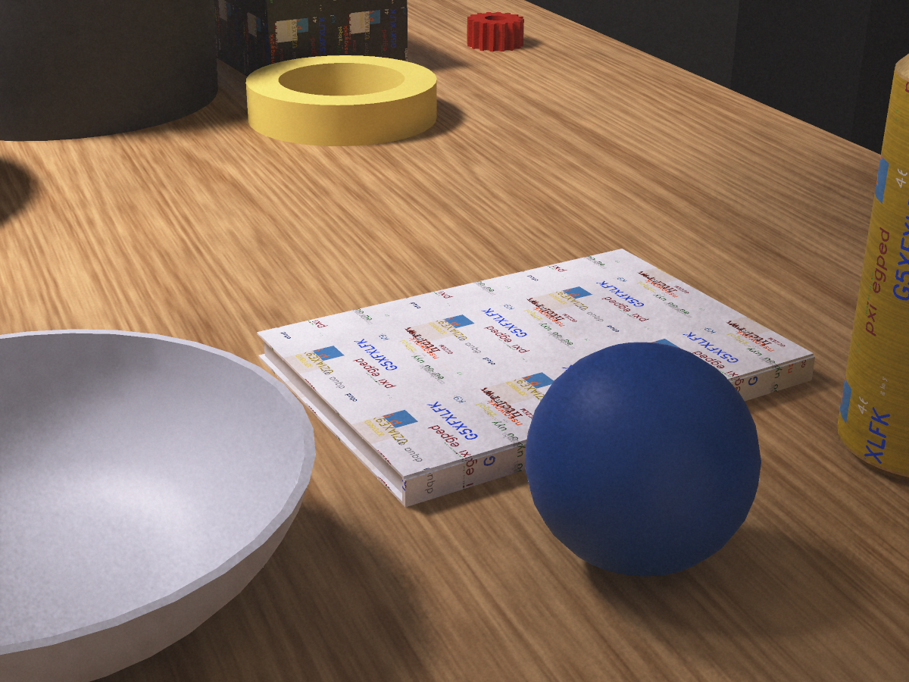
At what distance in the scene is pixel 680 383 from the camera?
0.348 meters

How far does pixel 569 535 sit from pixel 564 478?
18mm

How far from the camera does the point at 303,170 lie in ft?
2.297

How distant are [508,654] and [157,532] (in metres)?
0.114

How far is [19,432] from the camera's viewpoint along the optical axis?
413mm

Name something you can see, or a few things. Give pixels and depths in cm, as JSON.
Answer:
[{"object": "book", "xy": [495, 360], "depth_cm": 47.6}]

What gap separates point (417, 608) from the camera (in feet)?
1.190

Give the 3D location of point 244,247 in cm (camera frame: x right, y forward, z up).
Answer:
(-9.8, 60.1, 4.3)

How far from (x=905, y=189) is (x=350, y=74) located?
48.8 cm

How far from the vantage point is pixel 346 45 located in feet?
2.800

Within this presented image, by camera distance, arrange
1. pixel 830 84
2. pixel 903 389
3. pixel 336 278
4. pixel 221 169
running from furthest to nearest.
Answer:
pixel 830 84 → pixel 221 169 → pixel 336 278 → pixel 903 389

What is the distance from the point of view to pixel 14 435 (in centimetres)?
41.3

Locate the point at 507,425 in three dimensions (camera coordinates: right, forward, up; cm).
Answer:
(1.8, 43.3, -2.8)

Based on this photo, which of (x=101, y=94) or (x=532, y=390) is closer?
(x=532, y=390)

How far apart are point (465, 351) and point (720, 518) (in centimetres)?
15.6

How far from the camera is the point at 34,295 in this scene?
1.803 ft

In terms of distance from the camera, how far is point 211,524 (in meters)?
0.382

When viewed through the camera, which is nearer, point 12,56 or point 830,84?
point 12,56
